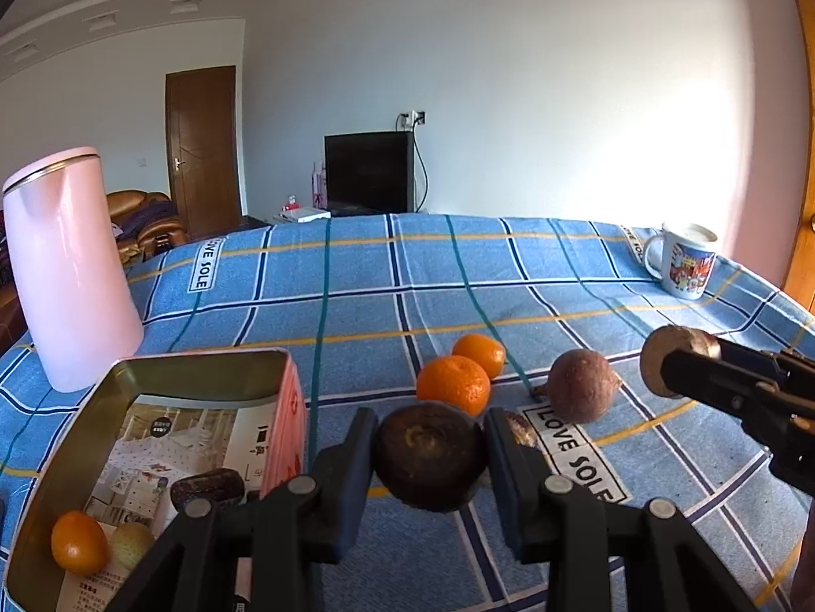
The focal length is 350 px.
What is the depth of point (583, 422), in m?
0.206
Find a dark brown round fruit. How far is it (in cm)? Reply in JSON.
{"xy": [428, 448], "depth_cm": 10.6}
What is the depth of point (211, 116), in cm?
302.3
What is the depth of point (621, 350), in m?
0.297
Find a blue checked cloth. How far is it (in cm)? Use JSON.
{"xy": [428, 600], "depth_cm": 12.1}
